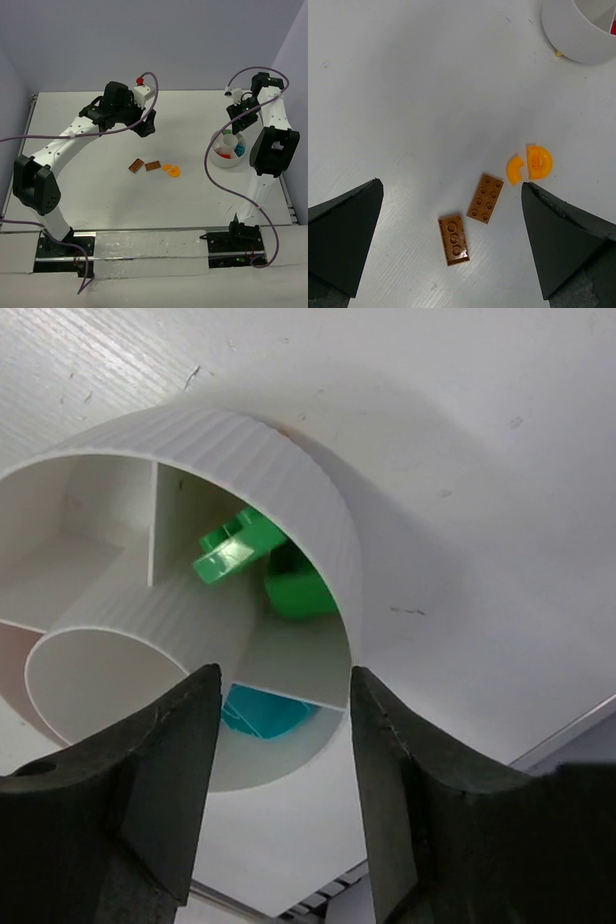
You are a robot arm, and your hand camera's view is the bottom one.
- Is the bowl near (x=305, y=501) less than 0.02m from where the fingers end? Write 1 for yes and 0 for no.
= 0
